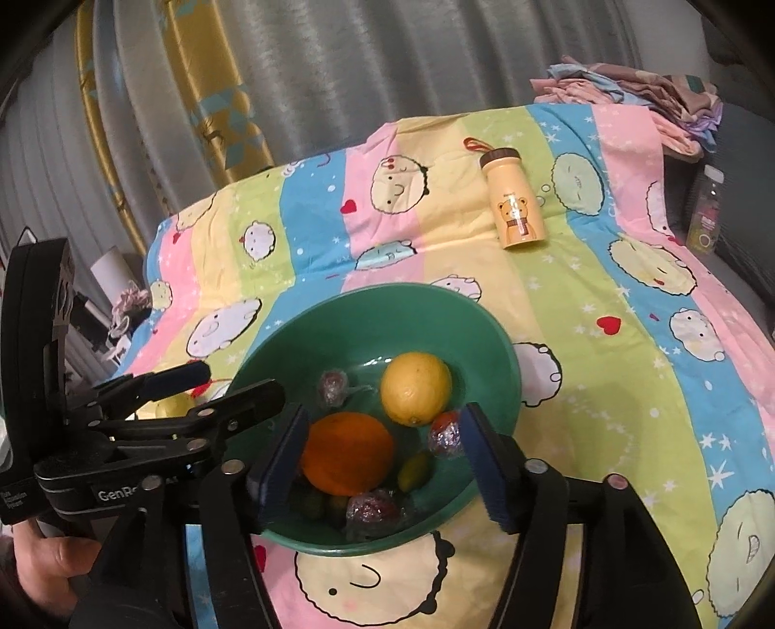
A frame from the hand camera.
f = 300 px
depth at the green bowl near (353, 333) = 0.267 meters
the lemon near (415, 387) grip opening = 0.052 meters
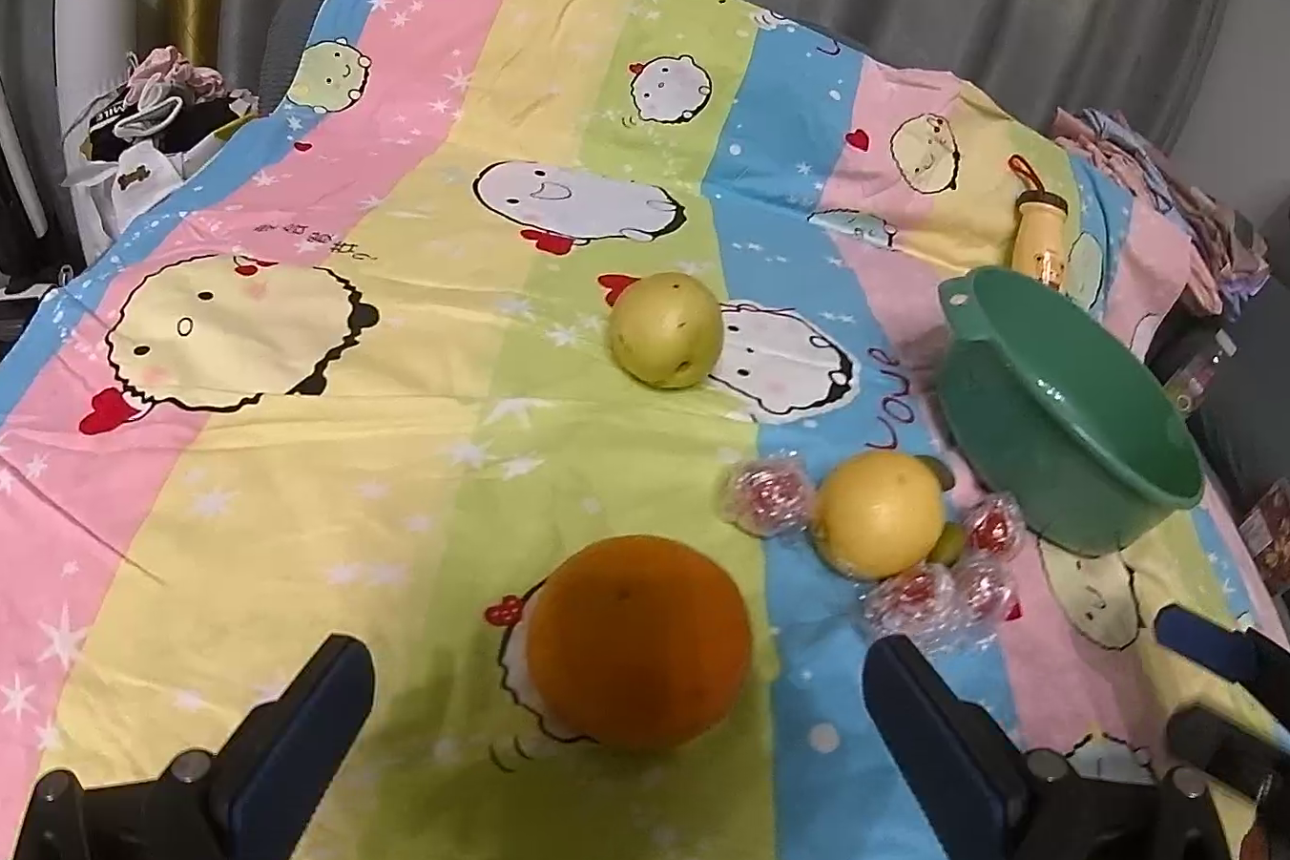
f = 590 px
depth at the orange near (635, 626) = 0.145 meters
the orange near (635, 626) grip opening = 0.061 meters
